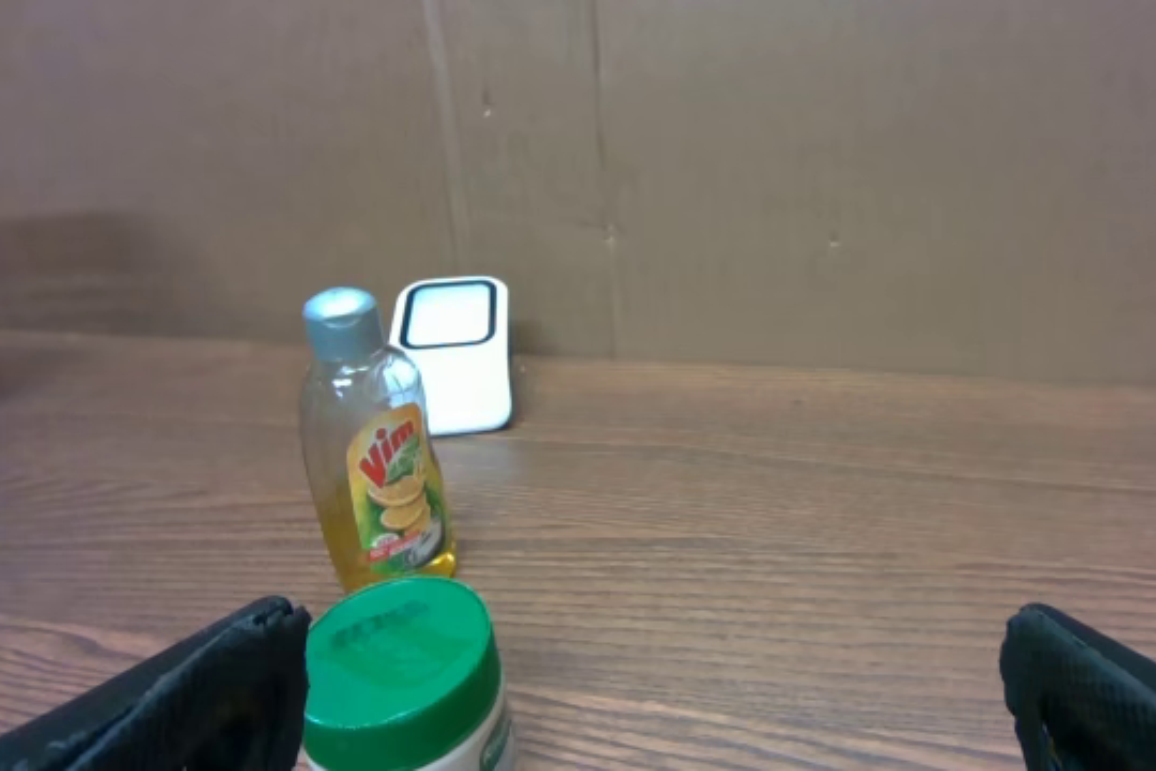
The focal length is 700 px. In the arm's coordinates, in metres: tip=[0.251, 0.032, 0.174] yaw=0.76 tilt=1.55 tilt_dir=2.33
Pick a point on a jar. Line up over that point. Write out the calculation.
Jar: pixel (405, 714)
Where the gripper would land: below the image
Error right in the image ≈ -0.083 m
Error up in the image ≈ 0.072 m
Image right, in the arm's axes = (cos(yaw), sin(yaw)) = (cos(0.76), sin(0.76)) = (0.725, 0.689)
Image up, in the arm's axes = (-sin(yaw), cos(yaw)) = (-0.689, 0.725)
Move = error right × image right + error up × image up = -0.083 × (0.725, 0.689) + 0.072 × (-0.689, 0.725) = (-0.110, -0.005) m
New position = tip + move = (0.251, 0.032) + (-0.110, -0.005) = (0.141, 0.027) m
Length of the move = √((-0.110)² + (-0.005)²) = 0.110 m
Lined up before the move (within 0.02 m)? 0.110 ≥ 0.02, so no
